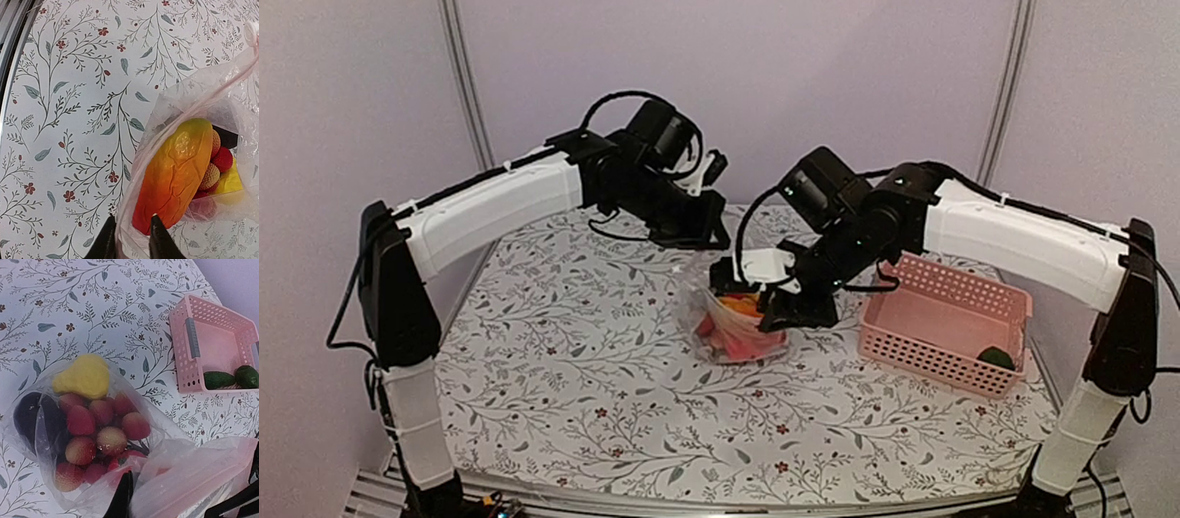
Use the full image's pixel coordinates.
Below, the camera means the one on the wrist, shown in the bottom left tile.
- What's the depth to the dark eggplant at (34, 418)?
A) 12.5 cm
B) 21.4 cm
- B) 21.4 cm
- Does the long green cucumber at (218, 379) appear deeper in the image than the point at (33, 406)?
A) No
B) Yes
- B) Yes
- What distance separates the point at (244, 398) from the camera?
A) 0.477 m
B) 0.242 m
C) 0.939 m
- A) 0.477 m
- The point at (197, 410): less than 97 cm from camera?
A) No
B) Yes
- B) Yes
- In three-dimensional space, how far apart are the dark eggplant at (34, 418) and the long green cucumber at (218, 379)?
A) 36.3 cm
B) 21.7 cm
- A) 36.3 cm
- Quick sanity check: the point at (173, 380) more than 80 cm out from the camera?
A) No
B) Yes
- A) No
